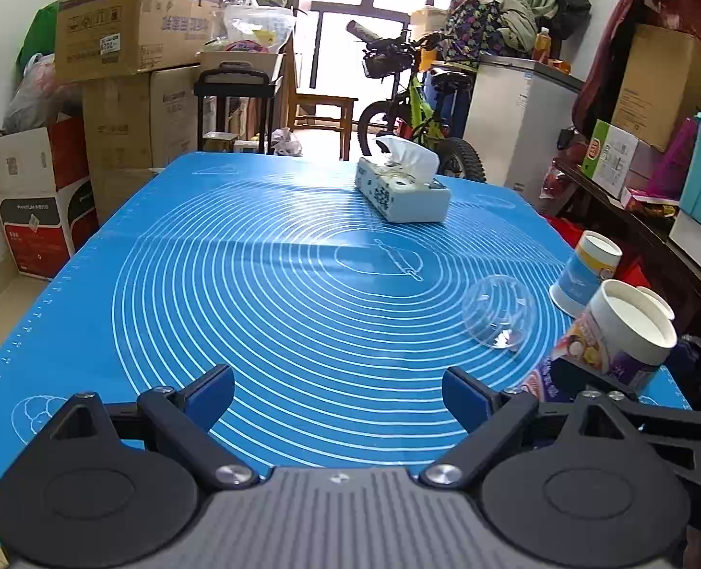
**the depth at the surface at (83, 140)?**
~73.0cm.

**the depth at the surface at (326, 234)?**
~41.2cm.

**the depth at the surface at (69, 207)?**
~76.2cm.

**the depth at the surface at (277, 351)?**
~25.8cm.

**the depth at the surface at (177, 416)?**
~7.9cm.

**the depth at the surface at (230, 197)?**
~46.3cm.

